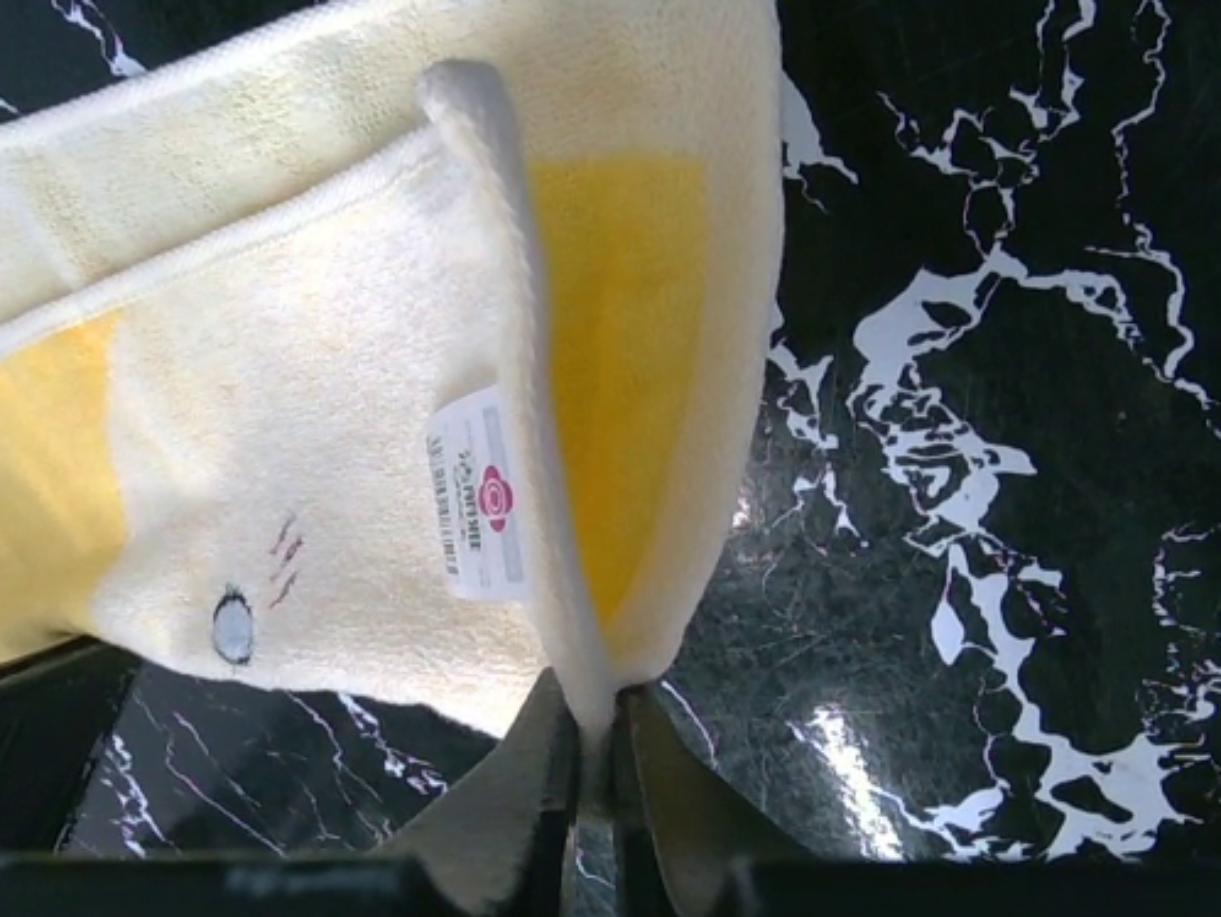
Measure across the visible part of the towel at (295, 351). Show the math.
True span ≈ 14.1 cm
Edges: (295, 18), (295, 687)
Apparent span = 687 - 18 = 669 px
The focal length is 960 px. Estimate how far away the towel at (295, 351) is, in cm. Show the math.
Depth = focal length * true span / apparent span = 960 * 14.1 / 669 = 20.2 cm
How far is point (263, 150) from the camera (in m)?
0.178
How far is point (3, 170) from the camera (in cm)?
19.8
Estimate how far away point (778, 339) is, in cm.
17.6
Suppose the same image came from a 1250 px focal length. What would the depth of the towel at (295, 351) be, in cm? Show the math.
Depth = focal length * true span / apparent span = 1250 * 14.1 / 669 = 26.3 cm
